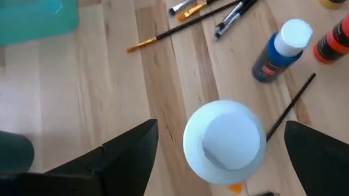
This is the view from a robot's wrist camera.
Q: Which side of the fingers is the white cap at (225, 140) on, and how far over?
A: Right: 0.1 centimeters
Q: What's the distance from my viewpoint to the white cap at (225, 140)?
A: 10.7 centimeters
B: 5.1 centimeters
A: A
